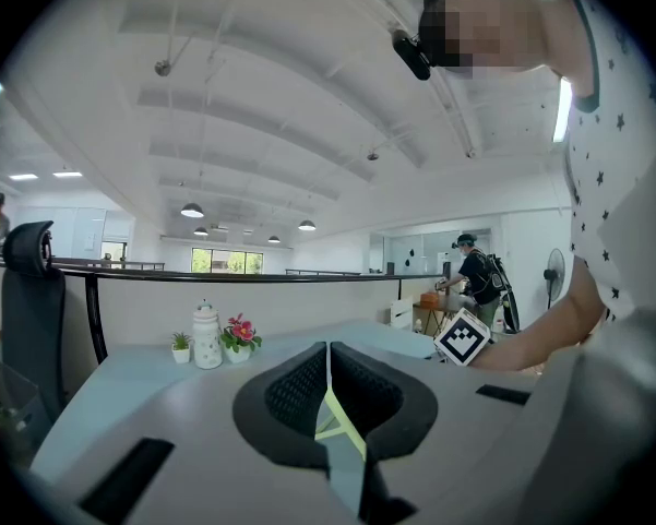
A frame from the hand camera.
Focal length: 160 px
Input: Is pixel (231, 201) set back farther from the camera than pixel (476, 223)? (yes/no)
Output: Yes
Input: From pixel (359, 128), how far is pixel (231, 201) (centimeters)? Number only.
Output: 447
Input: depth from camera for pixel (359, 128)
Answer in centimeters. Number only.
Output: 254
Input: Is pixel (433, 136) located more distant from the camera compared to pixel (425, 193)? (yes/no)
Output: No
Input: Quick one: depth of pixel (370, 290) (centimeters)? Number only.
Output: 109
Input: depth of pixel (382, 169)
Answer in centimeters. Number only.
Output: 384
